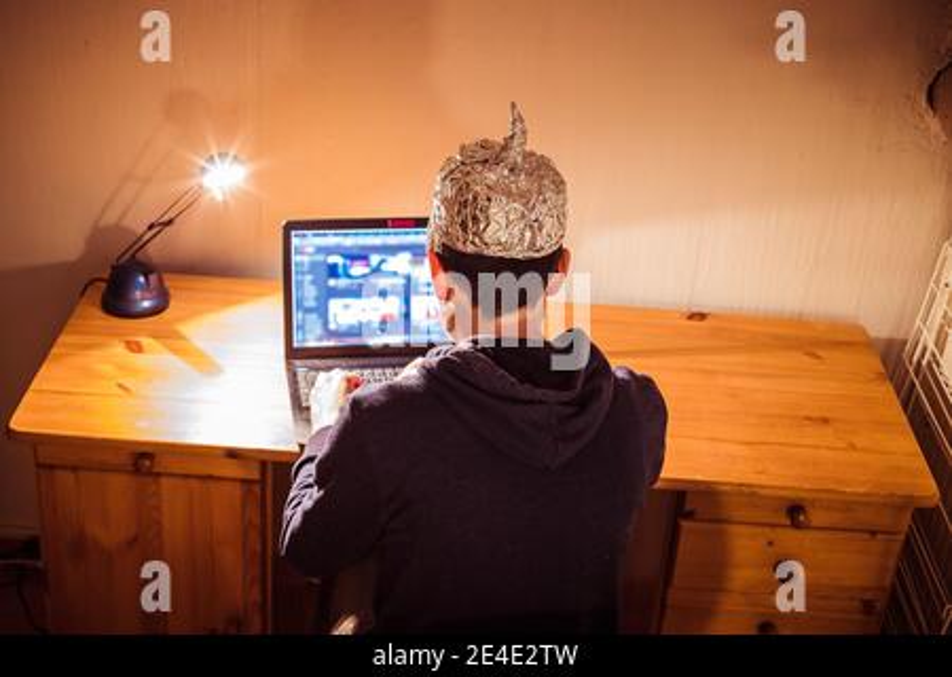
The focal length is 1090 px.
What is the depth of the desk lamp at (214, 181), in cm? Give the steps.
Opposite edges: (221, 152), (120, 318)
True size ≈ 38.2 cm
Size in pixels = √((221 - 120)² + (318 - 152)²) = 194 px
Distance = focal length · true size / size in pixels = 1090 · 38.2 / 194 = 214.6 cm
